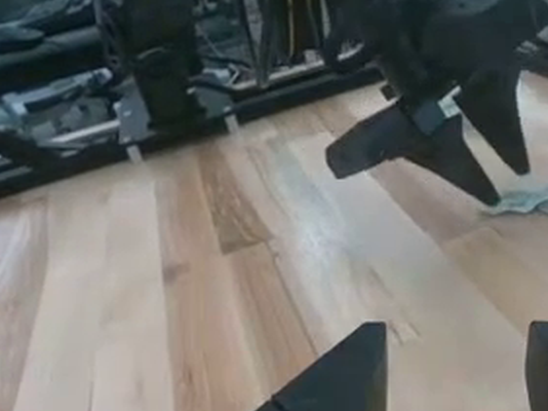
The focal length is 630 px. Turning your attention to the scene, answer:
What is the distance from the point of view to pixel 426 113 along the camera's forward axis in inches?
14.61

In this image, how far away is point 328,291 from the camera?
39.2cm

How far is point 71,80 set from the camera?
1.210 m

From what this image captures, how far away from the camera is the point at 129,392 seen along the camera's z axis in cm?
36.3

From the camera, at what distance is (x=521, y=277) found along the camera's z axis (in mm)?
344

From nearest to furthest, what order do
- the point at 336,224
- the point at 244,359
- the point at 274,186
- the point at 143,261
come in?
the point at 244,359 → the point at 336,224 → the point at 143,261 → the point at 274,186

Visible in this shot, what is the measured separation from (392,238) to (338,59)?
12.7 cm

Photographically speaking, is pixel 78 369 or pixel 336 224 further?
pixel 336 224

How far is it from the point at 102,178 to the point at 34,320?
0.845 feet

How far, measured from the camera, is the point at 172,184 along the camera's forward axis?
2.074 feet

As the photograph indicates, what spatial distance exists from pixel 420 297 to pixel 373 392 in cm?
28.6

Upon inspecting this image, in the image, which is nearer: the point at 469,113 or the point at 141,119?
the point at 469,113

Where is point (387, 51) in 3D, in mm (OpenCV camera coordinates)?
(68, -91, 374)

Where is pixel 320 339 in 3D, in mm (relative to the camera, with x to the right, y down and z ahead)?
(27, 75, 351)

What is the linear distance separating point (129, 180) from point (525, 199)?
1.340ft

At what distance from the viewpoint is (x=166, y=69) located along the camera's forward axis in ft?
2.302

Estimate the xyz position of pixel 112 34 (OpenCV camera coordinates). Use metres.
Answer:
(-0.156, -0.170, 0.681)

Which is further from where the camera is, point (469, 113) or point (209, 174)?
point (209, 174)

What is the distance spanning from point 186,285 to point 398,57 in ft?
0.690

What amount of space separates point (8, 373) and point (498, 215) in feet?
1.069

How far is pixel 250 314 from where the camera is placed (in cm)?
39.5

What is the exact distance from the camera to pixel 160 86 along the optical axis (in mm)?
710

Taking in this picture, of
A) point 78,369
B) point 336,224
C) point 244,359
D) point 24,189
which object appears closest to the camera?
point 244,359
